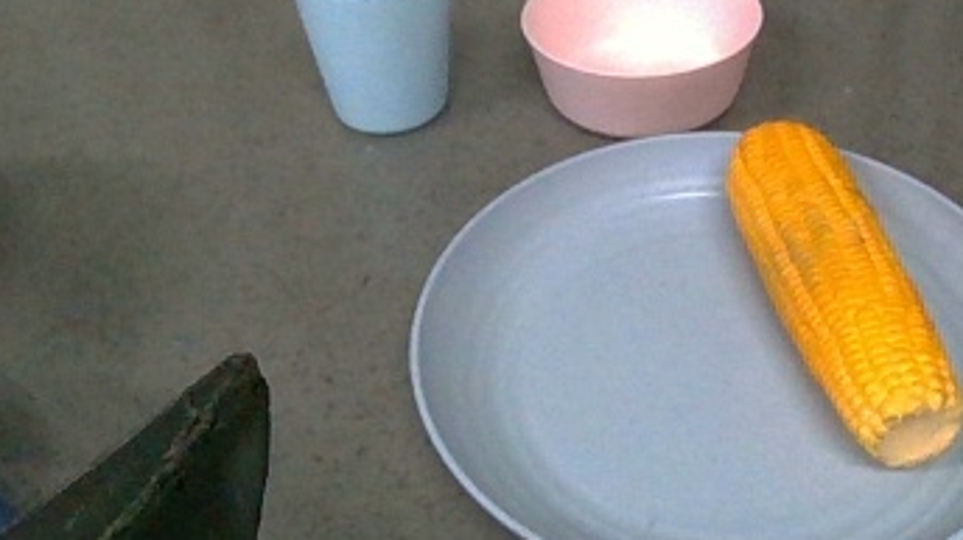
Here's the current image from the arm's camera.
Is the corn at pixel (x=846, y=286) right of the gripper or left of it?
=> That's right.
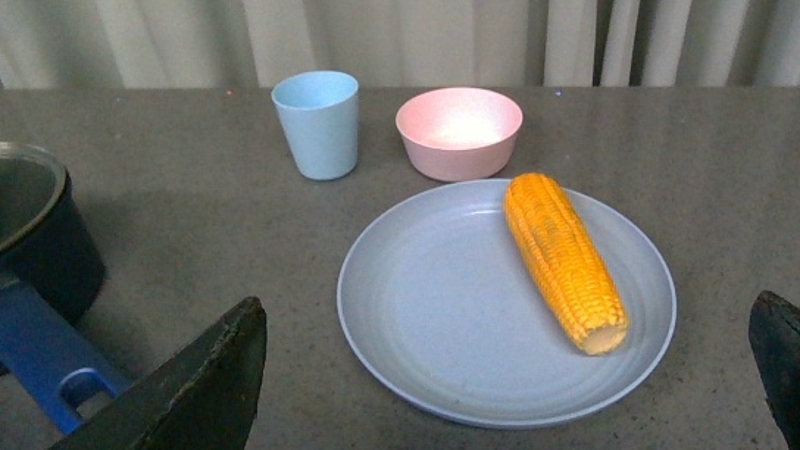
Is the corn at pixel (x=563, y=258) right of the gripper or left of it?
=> That's right.
